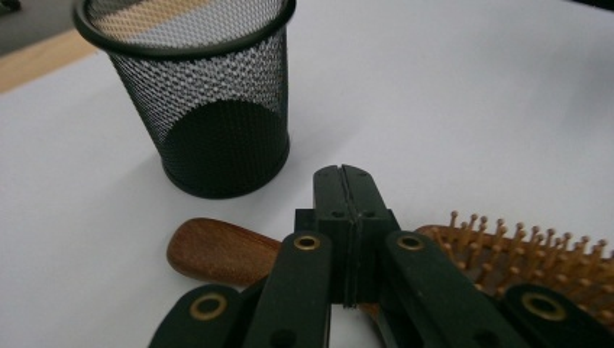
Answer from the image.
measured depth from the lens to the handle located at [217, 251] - 15 cm
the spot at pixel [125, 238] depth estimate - 17 cm
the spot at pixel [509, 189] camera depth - 19 cm
